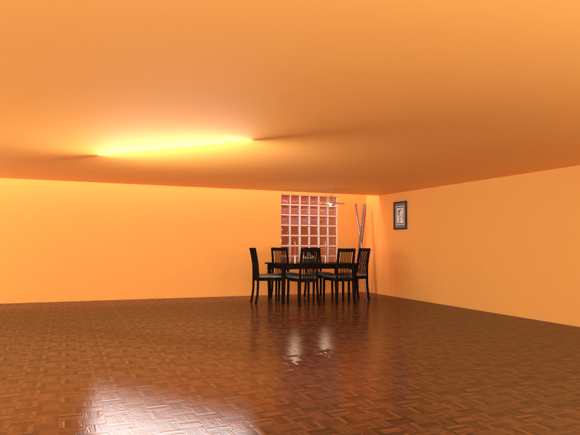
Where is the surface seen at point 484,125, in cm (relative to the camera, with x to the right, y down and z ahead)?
(139, -66, 386)

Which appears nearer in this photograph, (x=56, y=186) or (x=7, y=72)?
(x=7, y=72)

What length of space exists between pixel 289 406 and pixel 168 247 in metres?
5.90

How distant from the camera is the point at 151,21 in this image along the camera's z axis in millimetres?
2080

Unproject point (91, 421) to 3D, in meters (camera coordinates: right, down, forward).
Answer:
(-0.95, 0.98, 2.56)

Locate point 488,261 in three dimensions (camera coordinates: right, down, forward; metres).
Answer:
(2.56, 0.57, 6.93)

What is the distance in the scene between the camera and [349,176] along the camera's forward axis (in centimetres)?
683

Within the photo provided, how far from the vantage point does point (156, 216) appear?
8.32 m

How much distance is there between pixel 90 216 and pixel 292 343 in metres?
4.62

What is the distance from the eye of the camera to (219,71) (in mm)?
2675

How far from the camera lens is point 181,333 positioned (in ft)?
16.8

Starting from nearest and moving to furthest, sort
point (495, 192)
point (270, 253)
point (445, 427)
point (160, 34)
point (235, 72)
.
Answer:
1. point (160, 34)
2. point (445, 427)
3. point (235, 72)
4. point (495, 192)
5. point (270, 253)

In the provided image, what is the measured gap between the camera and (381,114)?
3.53 m

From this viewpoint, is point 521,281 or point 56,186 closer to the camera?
point 521,281

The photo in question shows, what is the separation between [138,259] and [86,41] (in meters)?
6.24

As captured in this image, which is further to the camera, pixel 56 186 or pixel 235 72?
pixel 56 186

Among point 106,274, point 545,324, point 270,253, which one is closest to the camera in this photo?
point 545,324

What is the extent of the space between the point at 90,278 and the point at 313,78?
20.3ft

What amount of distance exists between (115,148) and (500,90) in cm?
334

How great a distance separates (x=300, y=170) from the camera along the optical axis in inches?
248

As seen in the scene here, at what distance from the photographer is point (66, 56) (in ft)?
8.12

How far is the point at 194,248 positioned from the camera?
8.53 m

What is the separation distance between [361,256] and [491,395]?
6.33m
